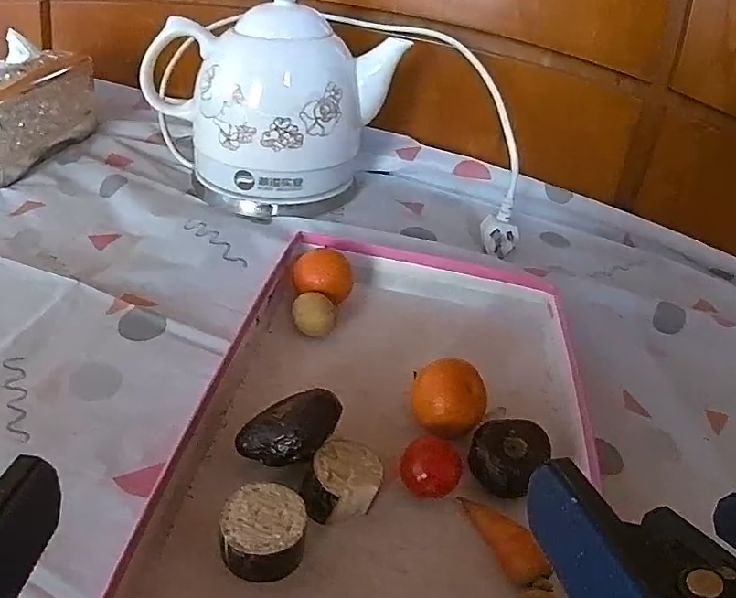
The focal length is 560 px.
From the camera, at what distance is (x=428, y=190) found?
1.780 ft

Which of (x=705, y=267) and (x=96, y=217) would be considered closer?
(x=96, y=217)

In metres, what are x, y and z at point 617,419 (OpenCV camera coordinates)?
(0.158, 0.074, 0.321)

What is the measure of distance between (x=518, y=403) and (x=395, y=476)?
9.6 centimetres

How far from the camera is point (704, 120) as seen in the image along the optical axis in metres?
0.475

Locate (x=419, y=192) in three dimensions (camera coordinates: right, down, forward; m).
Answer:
(0.051, -0.102, 0.536)

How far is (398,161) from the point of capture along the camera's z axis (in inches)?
21.40

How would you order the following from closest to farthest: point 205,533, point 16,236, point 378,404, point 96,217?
1. point 205,533
2. point 378,404
3. point 16,236
4. point 96,217

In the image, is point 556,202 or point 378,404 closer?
point 378,404

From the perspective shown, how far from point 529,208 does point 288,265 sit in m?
0.285

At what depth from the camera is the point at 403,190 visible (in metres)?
0.532

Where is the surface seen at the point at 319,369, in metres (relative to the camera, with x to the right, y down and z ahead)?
(-0.027, 0.040, 0.311)

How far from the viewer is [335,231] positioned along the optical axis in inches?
16.67

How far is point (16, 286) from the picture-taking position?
0.328 m

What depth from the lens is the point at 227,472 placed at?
9.56 inches

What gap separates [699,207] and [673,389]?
0.863ft

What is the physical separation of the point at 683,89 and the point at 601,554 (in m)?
0.533

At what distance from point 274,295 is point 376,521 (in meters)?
0.152

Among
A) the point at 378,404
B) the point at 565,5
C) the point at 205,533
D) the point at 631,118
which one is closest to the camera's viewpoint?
the point at 205,533

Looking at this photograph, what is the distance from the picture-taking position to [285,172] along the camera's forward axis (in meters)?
0.437

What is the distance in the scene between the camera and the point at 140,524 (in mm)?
184

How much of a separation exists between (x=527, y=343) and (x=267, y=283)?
0.173m

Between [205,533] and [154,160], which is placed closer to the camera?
[205,533]
